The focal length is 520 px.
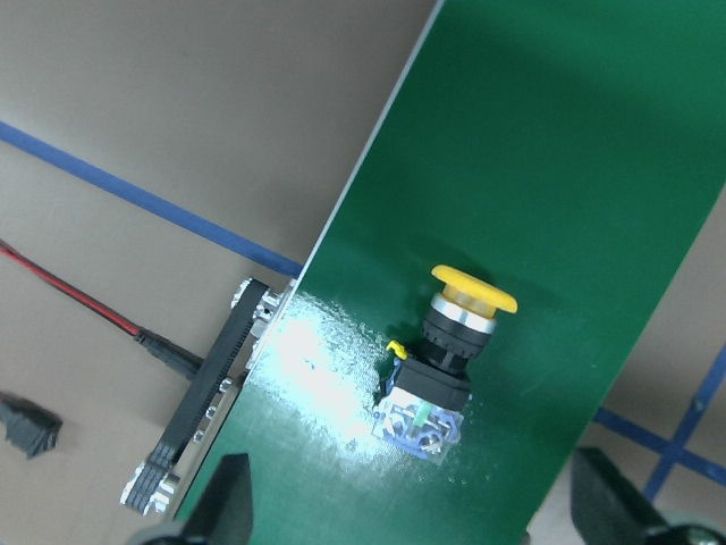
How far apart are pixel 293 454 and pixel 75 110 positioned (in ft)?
0.774

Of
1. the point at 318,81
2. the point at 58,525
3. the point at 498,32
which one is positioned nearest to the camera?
the point at 498,32

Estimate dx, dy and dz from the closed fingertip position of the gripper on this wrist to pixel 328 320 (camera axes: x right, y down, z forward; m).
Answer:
(-0.030, -0.035, 0.087)

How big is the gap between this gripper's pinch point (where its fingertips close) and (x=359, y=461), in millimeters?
98

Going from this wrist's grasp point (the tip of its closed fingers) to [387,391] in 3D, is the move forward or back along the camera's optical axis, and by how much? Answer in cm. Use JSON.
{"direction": "forward", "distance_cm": 8.3}

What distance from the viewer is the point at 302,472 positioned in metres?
0.252

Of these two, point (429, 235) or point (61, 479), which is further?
point (61, 479)

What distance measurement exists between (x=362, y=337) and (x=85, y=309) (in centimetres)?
18.3

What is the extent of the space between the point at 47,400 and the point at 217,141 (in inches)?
7.51

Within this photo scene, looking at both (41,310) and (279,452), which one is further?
(41,310)

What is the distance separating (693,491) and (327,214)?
28.7 centimetres

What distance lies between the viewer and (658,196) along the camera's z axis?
242mm

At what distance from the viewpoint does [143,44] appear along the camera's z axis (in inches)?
12.08

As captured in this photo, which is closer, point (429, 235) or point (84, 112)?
point (429, 235)

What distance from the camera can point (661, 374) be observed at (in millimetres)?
322

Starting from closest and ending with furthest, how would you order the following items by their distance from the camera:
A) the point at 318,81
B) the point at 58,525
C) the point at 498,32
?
1. the point at 498,32
2. the point at 318,81
3. the point at 58,525

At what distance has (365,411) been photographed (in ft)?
0.819

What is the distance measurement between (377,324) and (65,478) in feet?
0.767

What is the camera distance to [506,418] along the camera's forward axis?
0.250 m

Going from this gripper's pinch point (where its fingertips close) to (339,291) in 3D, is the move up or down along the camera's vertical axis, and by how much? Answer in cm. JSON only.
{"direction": "up", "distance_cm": 4.9}

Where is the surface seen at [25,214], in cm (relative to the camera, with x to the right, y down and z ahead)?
(-20.6, -3.4, 31.4)

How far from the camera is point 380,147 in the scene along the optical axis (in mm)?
243

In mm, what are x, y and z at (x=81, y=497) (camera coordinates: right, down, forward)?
(-180, 142, 327)

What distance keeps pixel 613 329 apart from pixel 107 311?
280 mm

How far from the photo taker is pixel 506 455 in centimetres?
25.1

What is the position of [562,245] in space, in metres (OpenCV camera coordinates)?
(0.090, -0.012, 0.245)

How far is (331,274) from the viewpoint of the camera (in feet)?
0.808
